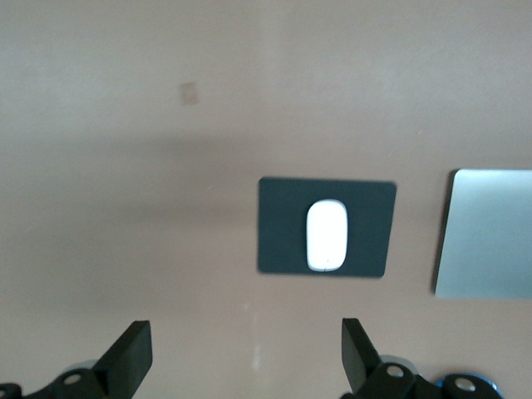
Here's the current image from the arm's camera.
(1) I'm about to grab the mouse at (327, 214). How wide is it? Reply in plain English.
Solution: The true width of the mouse at (327, 214) is 0.062 m.
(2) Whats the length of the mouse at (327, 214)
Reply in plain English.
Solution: Along its longest axis, the mouse at (327, 214) measures 0.115 m.
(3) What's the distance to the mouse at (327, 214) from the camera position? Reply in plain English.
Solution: The mouse at (327, 214) lies at roughly 0.489 m from the camera.
